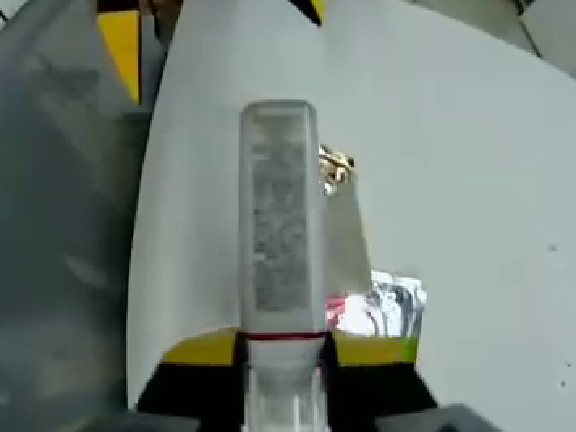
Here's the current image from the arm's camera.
**From this vantage point, how far off is the spot at [479, 296]? Give it in cm. Just the number.**
36.5

**In this picture, how far from the camera is the spot at [324, 54]? Give it in cm. Just the number.**
42.7

**Identify whichever of the spot at [340, 216] and the spot at [65, 381] lies farther from the camera.**
spot at [65, 381]

